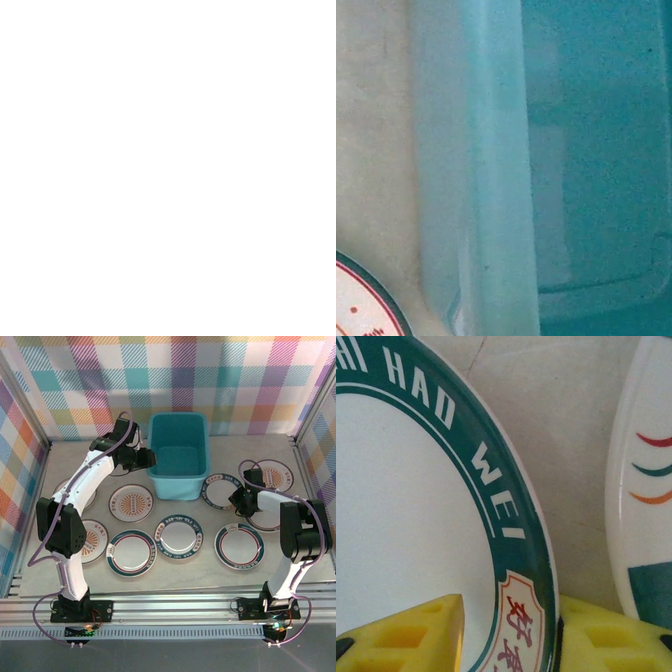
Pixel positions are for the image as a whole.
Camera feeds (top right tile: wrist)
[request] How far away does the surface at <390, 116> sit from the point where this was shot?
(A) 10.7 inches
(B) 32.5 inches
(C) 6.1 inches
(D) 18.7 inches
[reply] A
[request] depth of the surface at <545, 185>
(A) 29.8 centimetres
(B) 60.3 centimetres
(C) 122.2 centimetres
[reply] A
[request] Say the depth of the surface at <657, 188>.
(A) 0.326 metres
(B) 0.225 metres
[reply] A
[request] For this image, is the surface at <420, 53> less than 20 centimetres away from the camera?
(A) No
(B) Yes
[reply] A
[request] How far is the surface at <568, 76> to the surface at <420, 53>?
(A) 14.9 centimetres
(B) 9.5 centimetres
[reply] B
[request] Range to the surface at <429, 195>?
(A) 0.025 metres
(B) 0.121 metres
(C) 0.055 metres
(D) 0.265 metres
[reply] D
